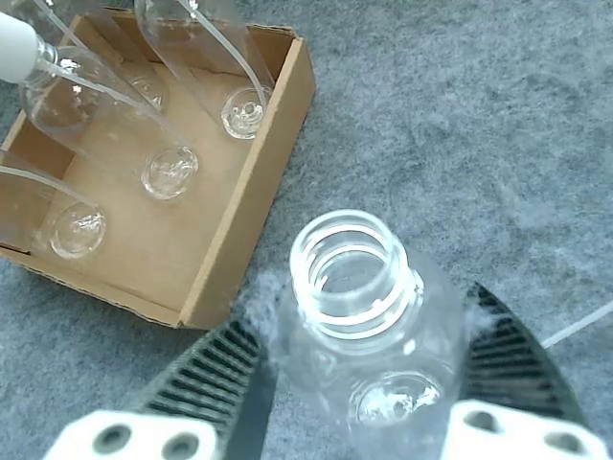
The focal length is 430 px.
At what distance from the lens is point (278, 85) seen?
21.2 cm

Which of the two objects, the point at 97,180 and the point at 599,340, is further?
the point at 97,180

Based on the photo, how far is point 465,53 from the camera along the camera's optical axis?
24.1cm

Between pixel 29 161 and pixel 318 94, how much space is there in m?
0.176

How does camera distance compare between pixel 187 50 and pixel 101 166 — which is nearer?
pixel 187 50

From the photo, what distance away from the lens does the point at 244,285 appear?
23.0 centimetres

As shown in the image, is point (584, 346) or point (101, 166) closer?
point (584, 346)

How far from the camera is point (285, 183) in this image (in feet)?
0.796

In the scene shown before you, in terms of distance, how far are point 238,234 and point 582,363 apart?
161 millimetres

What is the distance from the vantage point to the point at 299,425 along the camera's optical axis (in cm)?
20.2

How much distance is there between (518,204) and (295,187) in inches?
4.46

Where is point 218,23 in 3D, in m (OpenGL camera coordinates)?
(-0.038, 0.090, -0.191)

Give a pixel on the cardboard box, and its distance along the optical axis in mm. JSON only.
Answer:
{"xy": [259, 191], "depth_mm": 215}

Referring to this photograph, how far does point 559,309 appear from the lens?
19.2cm

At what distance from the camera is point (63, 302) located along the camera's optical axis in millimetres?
255

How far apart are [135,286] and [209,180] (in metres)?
0.072

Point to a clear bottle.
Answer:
(359, 308)

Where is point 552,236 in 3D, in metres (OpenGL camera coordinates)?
(0.114, -0.004, -0.201)

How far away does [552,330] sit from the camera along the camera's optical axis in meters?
0.190
